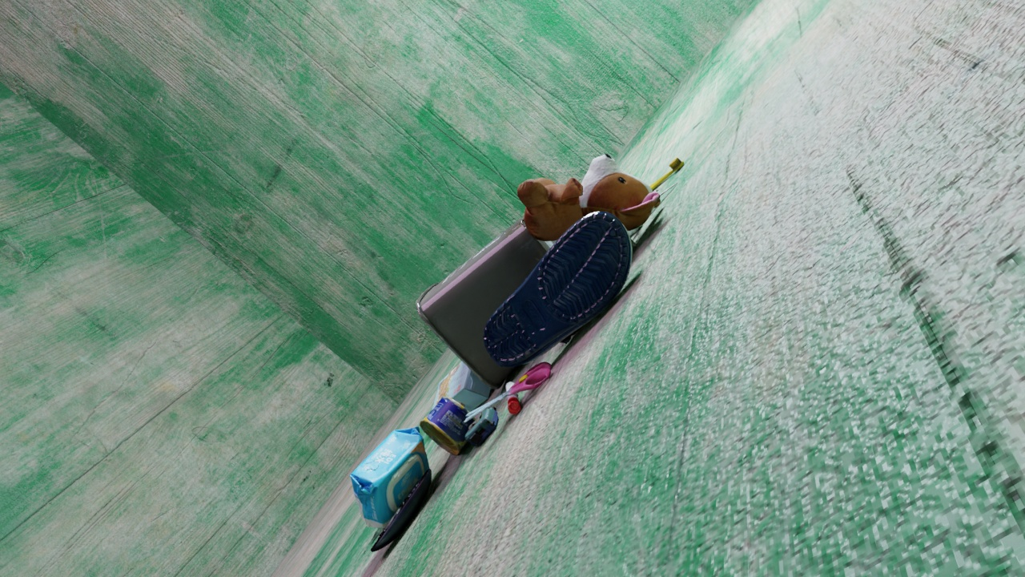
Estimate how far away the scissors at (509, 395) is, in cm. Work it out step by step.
Opposite edges: (467, 422), (550, 363)
True span across the line of sight ≈ 12.9 cm
Span in pixels = √((550 - 467)² + (422 - 363)²) = 102 px
Focal length ≈ 730 px
Depth = focal length · true span / span in pixels = 730 · 12.9 / 102 = 92.3 cm
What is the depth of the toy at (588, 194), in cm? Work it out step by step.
Opposite edges: (525, 226), (659, 194)
True span across the line of sight ≈ 20.0 cm
Span in pixels = √((659 - 525)² + (226 - 194)²) = 138 px
Depth = focal length · true span / span in pixels = 730 · 20.0 / 138 = 105.8 cm
